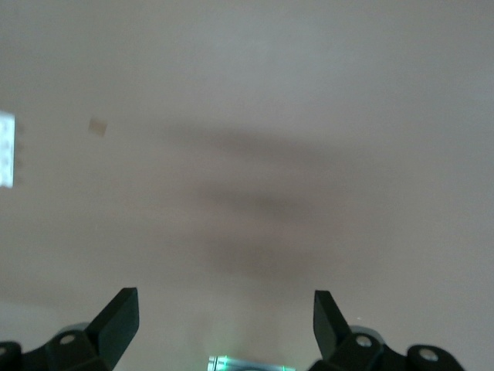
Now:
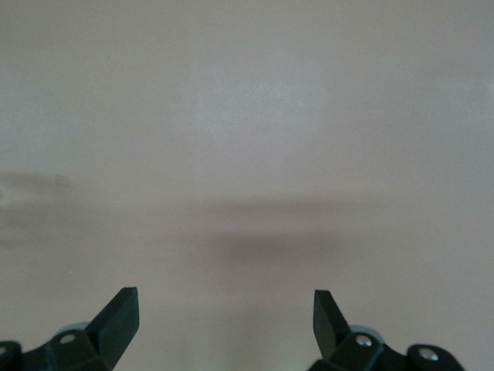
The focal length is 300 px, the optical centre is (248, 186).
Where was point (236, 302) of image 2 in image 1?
[269, 285]
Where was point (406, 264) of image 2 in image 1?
[451, 277]
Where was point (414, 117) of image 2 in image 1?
out of view
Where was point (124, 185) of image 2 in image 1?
[169, 145]
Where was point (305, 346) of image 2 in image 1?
hidden
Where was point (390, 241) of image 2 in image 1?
[443, 252]
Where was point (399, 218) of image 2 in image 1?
[460, 231]
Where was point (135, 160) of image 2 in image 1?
[186, 119]
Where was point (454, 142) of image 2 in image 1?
out of view
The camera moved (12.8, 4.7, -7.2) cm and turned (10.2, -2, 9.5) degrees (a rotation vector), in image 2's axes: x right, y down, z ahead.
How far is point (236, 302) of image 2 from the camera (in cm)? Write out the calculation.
In image 1: (269, 285)
Lens distortion: small
Corrected for the turn = (269, 285) rotated by (-10.2, 2, -9.5) degrees = (304, 343)
Disparity in x = 304 - 236 = 68 px
Pixels from centre = 304 - 248 = 56 px
Depth = (focal length × move right - pixels from centre × move ahead) / disparity = (300 × 12.8 - 56 × (-7.2)) / 68 = (3840 - (-403.2)) / 68 = 4243.2 / 68 = 62.4 cm
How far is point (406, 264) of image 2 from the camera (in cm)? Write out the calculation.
In image 1: (451, 277)
Lens distortion: small
Corrected for the turn = (451, 277) rotated by (-10.2, 2, -9.5) degrees = (499, 302)
Disparity in x = 499 - 406 = 93 px
Pixels from centre = 499 - 248 = 251 px
Depth = (focal length × move right - pixels from centre × move ahead) / disparity = (300 × 12.8 - 251 × (-7.2)) / 93 = (3840 - (-1807.2)) / 93 = 5647.2 / 93 = 60.7 cm
